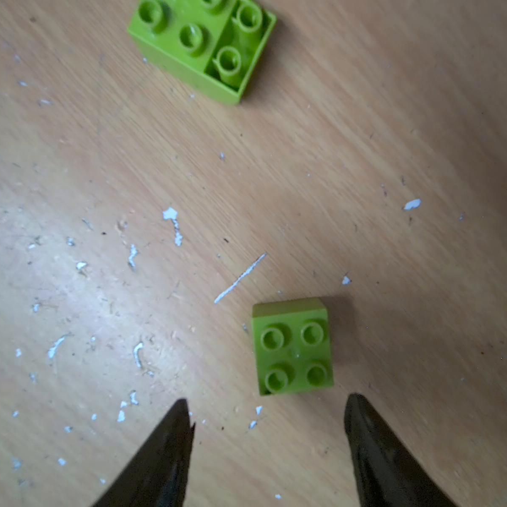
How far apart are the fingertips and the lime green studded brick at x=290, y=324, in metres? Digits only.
0.033

